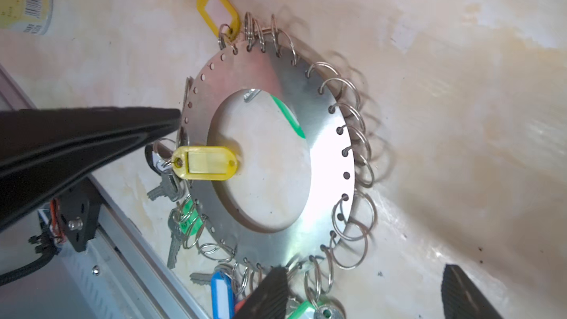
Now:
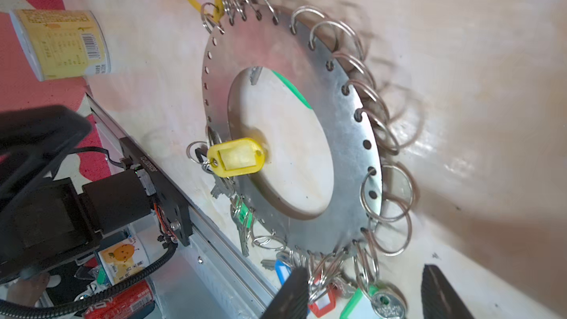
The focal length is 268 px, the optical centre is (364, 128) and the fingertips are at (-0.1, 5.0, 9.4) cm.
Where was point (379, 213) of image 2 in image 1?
[343, 233]
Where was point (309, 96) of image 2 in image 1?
[305, 127]
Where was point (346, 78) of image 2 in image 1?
[342, 122]
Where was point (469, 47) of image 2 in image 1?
[433, 125]
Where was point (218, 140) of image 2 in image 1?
[187, 142]
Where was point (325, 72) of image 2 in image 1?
[326, 113]
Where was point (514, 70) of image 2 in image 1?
[458, 147]
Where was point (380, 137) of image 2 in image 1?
[357, 172]
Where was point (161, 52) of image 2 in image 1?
[139, 40]
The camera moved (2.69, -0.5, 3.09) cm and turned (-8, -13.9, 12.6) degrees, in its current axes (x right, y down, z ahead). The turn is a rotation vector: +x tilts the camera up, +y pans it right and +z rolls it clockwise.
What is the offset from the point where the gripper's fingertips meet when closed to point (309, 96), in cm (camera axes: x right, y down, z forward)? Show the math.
Same point in image 1: (305, 127)
Lens distortion: small
With the camera's turn undone = (305, 127) rotated by (8, 13.9, -12.6) degrees = (367, 96)
Parallax in x = 367 - 309 = 58 px
Pixels from centre = 367 - 364 = 3 px
Depth = (focal length * move right - pixels from centre * move ahead) / parallax = (268 * 2.69 - 3 * 3.09) / 58 = (720.92 - 9.27) / 58 = 711.65 / 58 = 12.3 cm
Right of the camera = (x - centre x) * depth / focal length = (309 - 364) * 12.3 / 268 = -2.5 cm
Down from the camera = (y - centre y) * depth / focal length = (96 - 128) * 12.3 / 268 = -1.5 cm
From the fingertips = (right, down, depth) - fingertips = (-2.5, -1.5, 12.3) - (-0.1, 5.0, 9.4) = (-2.4, -6.5, 2.9) cm
Would the fingertips close on that exact spot? no
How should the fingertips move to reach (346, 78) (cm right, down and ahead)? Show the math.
Same point in image 1: (342, 122)
Lens distortion: small
With the camera's turn undone = (342, 122) rotated by (8, 13.9, -12.6) degrees = (402, 82)
Parallax in x = 402 - 346 = 56 px
Pixels from centre = 402 - 364 = 38 px
Depth = (focal length * move right - pixels from centre * move ahead) / parallax = (268 * 2.69 - 38 * 3.09) / 56 = (720.92 - 117.42) / 56 = 603.5 / 56 = 10.8 cm
Right of the camera = (x - centre x) * depth / focal length = (346 - 364) * 10.8 / 268 = -0.7 cm
Down from the camera = (y - centre y) * depth / focal length = (78 - 128) * 10.8 / 268 = -2.0 cm
From the fingertips = (right, down, depth) - fingertips = (-0.7, -2.0, 10.8) - (-0.1, 5.0, 9.4) = (-0.6, -7.0, 1.4) cm
Would the fingertips close on that exact spot? no
